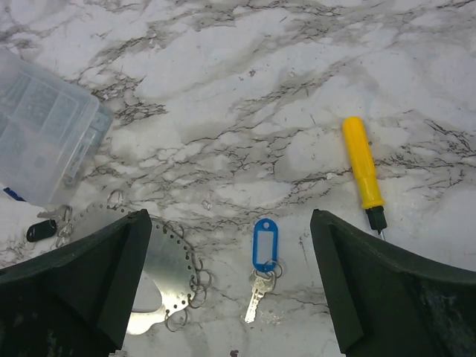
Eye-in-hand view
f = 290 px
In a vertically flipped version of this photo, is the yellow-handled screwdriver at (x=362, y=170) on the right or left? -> right
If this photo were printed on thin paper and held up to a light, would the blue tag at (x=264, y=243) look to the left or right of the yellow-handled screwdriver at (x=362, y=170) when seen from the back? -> right
